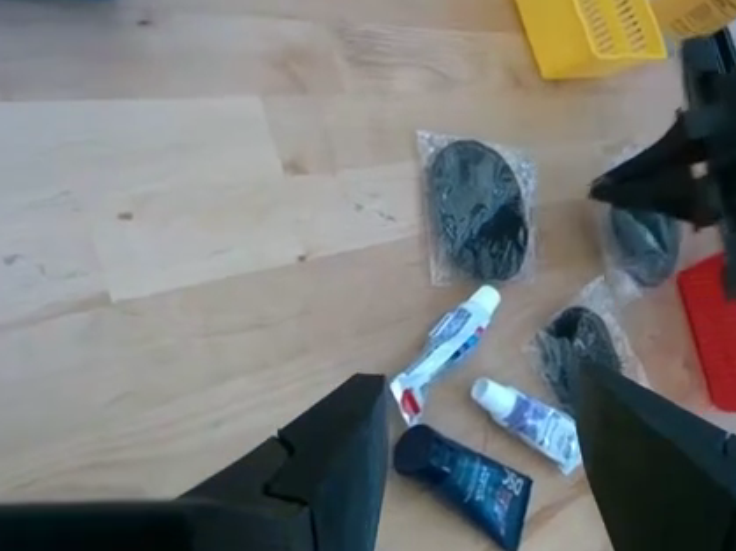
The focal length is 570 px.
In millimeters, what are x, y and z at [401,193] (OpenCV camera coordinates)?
(21, -50, 349)

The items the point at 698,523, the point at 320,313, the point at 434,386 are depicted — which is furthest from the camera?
the point at 434,386

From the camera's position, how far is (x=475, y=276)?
356 millimetres

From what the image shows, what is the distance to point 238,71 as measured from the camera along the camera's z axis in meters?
0.31

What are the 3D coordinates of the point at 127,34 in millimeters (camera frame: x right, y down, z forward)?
(-115, -117, 288)

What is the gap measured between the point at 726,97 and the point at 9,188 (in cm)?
36.9

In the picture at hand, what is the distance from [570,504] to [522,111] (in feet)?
0.94

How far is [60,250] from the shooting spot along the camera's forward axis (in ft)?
0.82

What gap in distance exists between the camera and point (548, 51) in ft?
1.43

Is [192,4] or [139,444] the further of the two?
[192,4]

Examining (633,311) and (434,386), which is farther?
(633,311)

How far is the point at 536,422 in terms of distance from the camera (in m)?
0.33

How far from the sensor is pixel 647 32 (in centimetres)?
45.5

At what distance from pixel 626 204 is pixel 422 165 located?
0.514ft

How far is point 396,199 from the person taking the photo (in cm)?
34.7

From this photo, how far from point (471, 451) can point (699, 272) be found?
0.976 ft

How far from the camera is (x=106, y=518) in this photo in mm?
37

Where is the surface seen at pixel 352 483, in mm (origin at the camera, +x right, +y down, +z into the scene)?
(-2, 27, 74)

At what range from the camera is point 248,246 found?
11.50 inches

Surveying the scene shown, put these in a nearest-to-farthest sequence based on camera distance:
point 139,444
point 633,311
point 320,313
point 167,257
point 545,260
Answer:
point 139,444, point 167,257, point 320,313, point 545,260, point 633,311

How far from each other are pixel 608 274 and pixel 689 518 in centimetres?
40.6

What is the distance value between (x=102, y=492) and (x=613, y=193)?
1.173 feet

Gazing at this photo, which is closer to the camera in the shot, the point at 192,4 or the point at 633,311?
the point at 192,4
